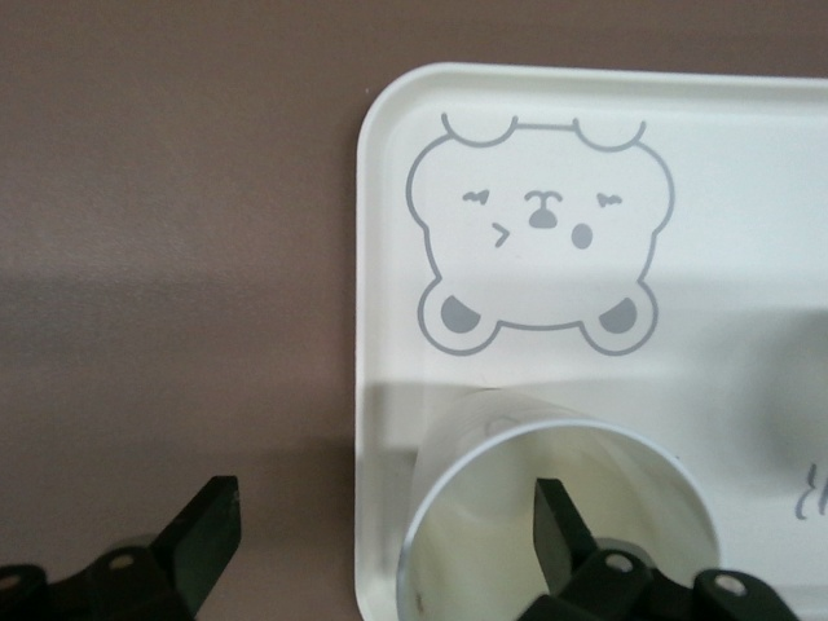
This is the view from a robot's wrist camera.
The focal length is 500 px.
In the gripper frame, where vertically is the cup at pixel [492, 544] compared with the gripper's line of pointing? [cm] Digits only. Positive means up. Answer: -2.5
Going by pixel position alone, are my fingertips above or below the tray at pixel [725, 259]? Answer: below
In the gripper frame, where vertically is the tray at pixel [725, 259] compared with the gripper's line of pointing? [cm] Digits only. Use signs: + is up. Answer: 8.1
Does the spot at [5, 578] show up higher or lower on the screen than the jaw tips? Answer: lower
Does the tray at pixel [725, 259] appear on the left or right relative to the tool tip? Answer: right
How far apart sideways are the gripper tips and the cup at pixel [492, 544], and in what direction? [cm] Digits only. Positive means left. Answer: -3.8
